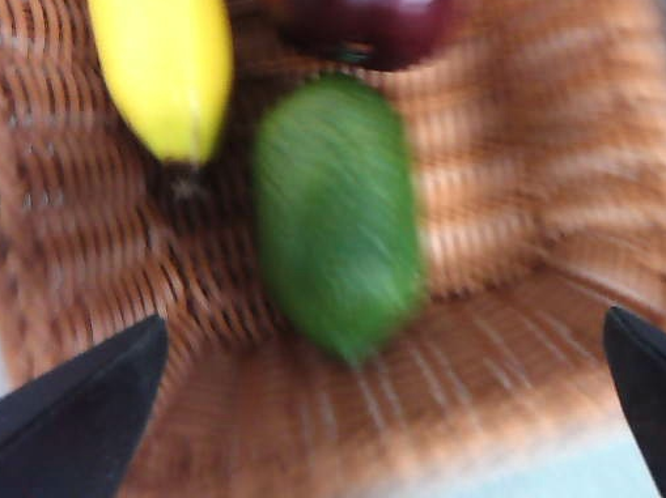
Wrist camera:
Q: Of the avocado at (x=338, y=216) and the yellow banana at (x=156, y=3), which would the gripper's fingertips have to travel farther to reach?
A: the yellow banana
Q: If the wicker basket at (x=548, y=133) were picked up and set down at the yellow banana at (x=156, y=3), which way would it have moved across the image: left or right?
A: left
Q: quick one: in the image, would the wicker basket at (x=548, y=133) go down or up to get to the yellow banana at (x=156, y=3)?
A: up
